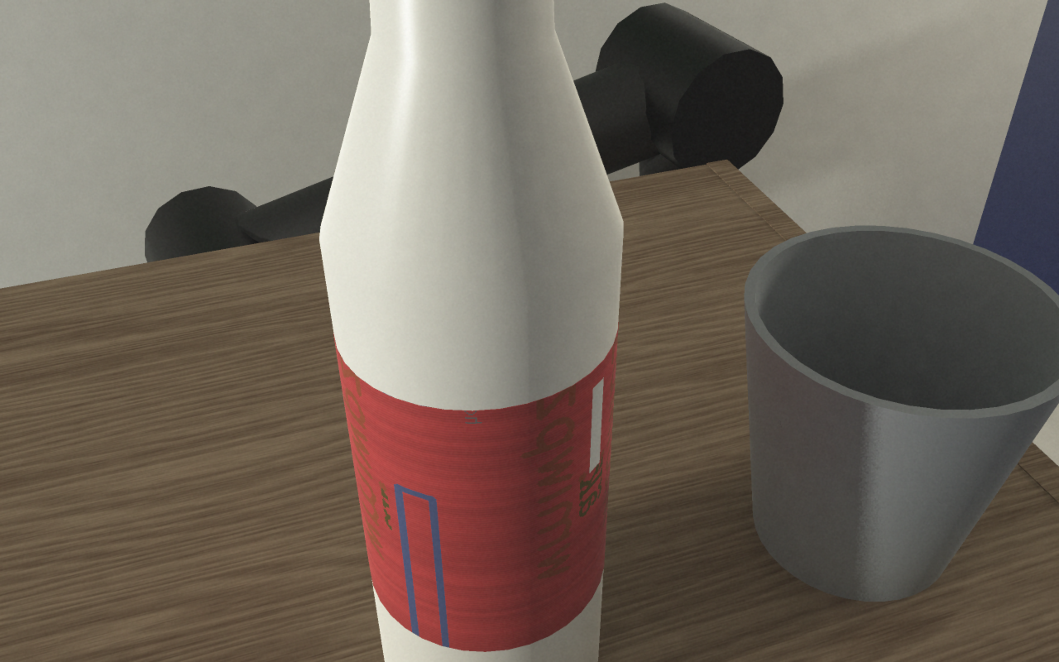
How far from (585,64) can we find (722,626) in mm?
602

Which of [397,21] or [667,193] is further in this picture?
[667,193]

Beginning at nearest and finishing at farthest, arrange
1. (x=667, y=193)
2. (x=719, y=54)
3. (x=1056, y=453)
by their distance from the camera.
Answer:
(x=667, y=193) < (x=719, y=54) < (x=1056, y=453)

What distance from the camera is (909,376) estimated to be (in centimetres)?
31.6

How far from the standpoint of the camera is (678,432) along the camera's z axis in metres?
0.352

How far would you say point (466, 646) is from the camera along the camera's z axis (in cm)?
23.3

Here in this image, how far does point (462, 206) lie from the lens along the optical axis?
0.557 ft

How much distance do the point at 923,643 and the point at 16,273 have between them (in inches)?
27.40

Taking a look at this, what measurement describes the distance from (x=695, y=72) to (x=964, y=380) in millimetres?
282

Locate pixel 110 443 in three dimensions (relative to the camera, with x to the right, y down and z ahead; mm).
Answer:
(-146, 39, 349)

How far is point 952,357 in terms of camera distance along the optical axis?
30.5 cm

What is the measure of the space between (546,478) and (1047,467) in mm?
216

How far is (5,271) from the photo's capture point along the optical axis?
2.456ft

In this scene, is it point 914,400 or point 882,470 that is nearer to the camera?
point 882,470

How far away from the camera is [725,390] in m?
0.370

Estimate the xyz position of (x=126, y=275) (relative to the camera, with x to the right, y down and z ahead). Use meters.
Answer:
(-0.174, -0.024, 0.433)

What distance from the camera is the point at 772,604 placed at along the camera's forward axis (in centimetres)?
29.3
